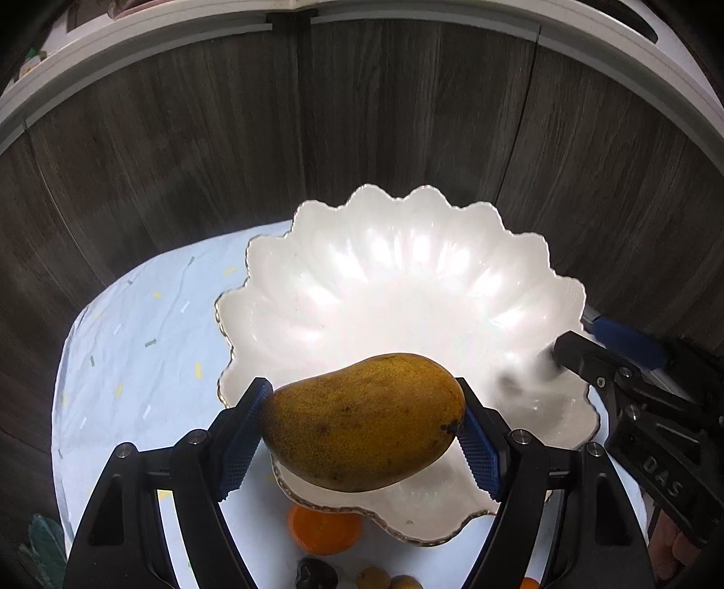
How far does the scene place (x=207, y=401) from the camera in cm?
19.2

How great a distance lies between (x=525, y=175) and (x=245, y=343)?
1.180 feet

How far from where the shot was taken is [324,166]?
1.609ft

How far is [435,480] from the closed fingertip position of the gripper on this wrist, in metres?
0.091

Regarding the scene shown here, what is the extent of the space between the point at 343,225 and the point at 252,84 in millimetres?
331

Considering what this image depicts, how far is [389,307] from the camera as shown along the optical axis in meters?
0.251

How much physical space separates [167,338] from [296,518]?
20.1 cm

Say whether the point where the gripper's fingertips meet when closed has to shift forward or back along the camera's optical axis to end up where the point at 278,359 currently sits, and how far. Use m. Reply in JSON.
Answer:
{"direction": "forward", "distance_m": 0.063}

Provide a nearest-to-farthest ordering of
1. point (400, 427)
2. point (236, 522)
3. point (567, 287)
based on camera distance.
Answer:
point (400, 427) → point (236, 522) → point (567, 287)

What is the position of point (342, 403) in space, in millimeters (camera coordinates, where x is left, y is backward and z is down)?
(5, -85, 31)

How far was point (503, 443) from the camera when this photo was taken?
68 mm

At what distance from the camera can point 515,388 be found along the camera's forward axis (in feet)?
0.631

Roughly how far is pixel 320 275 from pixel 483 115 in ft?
0.929

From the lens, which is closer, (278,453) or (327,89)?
(278,453)

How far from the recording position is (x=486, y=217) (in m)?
0.245

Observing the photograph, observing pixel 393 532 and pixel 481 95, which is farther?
pixel 481 95

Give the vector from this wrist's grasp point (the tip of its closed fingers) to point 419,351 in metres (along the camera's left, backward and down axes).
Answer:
(-0.050, -0.090, 0.001)

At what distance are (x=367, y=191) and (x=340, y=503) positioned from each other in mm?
250

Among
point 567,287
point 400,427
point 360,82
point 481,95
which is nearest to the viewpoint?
point 400,427

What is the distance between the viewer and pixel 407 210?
261 mm

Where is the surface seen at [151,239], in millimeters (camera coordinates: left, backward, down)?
(322, -337, -106)

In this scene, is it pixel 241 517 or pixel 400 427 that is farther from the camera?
pixel 241 517

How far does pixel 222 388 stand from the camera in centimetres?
13.0

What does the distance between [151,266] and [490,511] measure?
0.407 meters

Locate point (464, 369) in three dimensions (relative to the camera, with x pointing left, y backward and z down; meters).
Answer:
(-0.085, -0.209, 0.050)

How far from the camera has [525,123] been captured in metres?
0.231

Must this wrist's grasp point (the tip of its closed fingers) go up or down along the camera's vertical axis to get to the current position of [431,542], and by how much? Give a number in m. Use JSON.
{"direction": "down", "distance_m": 0.069}
